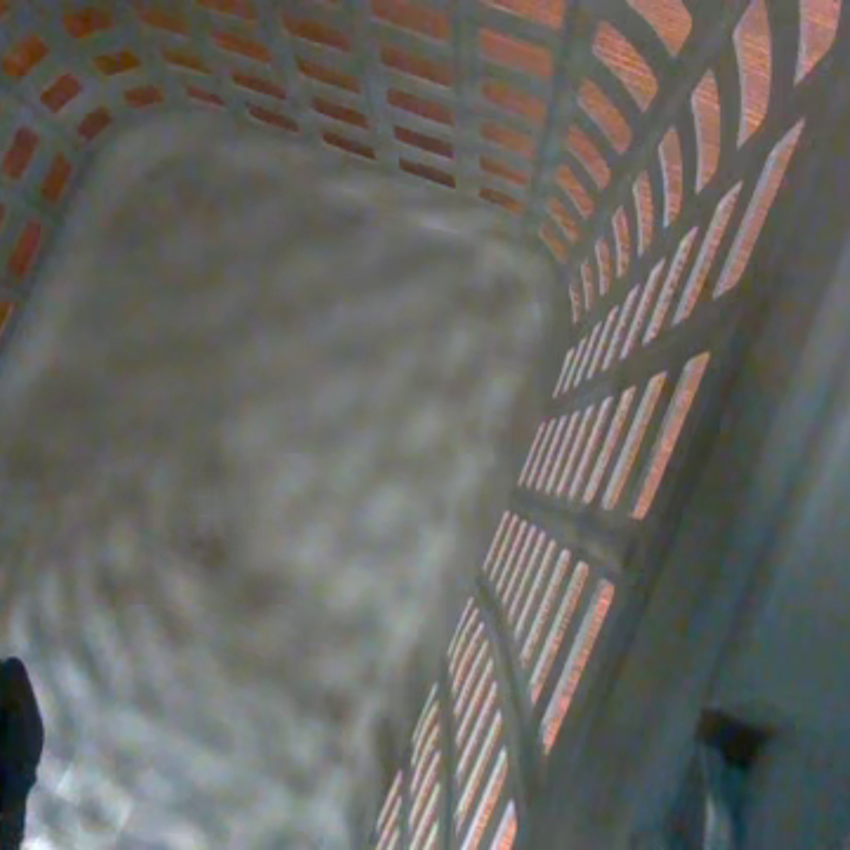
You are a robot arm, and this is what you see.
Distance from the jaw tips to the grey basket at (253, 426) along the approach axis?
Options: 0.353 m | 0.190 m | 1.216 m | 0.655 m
0.190 m
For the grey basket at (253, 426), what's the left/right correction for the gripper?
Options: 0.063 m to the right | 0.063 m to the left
0.063 m to the left
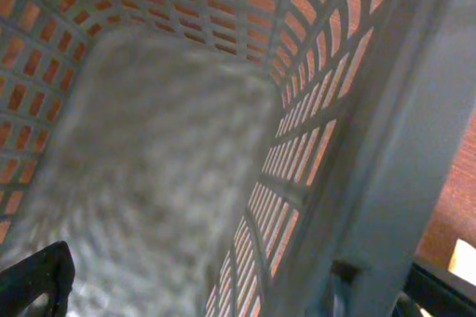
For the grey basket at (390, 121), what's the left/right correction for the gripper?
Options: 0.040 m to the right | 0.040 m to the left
0.040 m to the right
